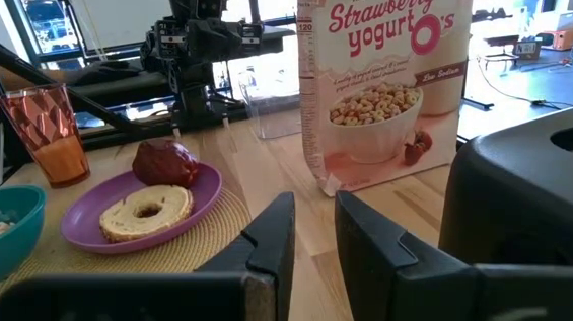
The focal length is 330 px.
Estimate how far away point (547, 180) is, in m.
0.119
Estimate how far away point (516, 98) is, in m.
3.011
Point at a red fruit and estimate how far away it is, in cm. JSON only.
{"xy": [163, 166], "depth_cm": 43.8}
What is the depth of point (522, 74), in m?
3.570
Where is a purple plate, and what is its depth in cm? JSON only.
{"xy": [80, 222], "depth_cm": 40.1}
